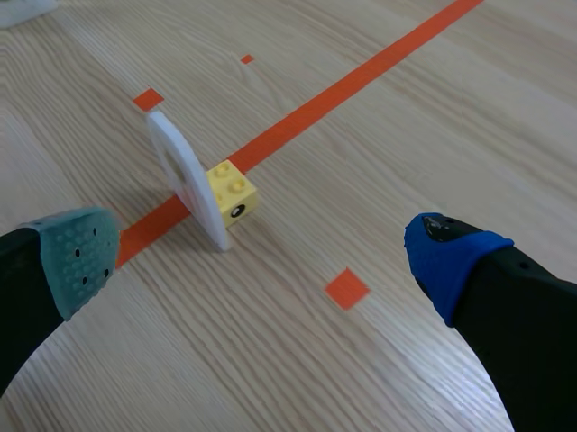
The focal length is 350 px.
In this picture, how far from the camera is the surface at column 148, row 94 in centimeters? 28.5 cm
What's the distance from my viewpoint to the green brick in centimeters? I don't see the green brick anywhere in the frame.
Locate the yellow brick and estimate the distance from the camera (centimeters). column 232, row 191, 21.3 cm
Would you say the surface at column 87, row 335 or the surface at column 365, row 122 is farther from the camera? The surface at column 365, row 122
